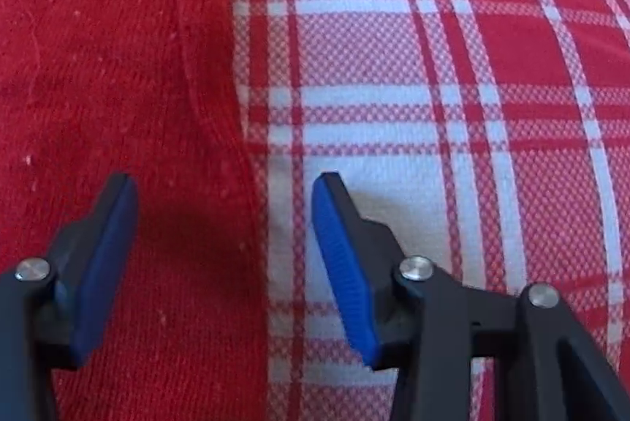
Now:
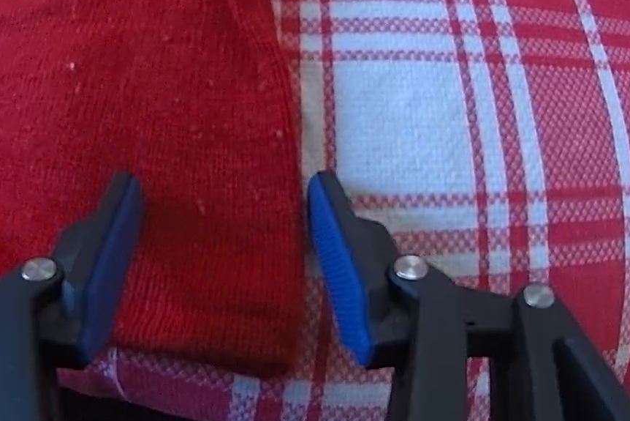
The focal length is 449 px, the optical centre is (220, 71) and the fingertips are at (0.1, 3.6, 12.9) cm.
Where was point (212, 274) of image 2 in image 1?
[174, 385]
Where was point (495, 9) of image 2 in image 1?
[482, 88]
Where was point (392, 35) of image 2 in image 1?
[369, 126]
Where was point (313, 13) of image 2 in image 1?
[283, 100]
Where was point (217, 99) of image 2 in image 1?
[178, 202]
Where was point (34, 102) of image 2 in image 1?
out of view
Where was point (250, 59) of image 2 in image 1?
[212, 160]
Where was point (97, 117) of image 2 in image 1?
[55, 217]
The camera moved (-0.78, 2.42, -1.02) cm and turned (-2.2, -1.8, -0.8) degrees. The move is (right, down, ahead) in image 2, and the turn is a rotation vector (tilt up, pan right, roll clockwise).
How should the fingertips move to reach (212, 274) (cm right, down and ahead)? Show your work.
In image 1: (174, 385)
Lens distortion: too large to triangulate
Depth by eye ≈ 10.7 cm
Right of the camera ≈ -0.2 cm
Down from the camera ≈ 5.2 cm
From the fingertips = (right, down, depth) - fingertips = (-0.2, 5.2, 10.7) - (0.1, 3.6, 12.9) = (-0.3, 1.6, -2.2) cm
If I closed now, would that point be between the fingertips? maybe
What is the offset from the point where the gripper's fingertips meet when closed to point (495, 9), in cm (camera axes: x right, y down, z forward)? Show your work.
In image 1: (482, 88)
Lens distortion: too large to triangulate
Depth by eye ≈ 13.8 cm
Right of the camera ≈ 9.9 cm
Down from the camera ≈ -2.2 cm
From the fingertips = (right, down, depth) - fingertips = (9.9, -2.2, 13.8) - (0.1, 3.6, 12.9) = (9.8, -5.8, 0.9) cm
If I closed now, would that point be between the fingertips? no
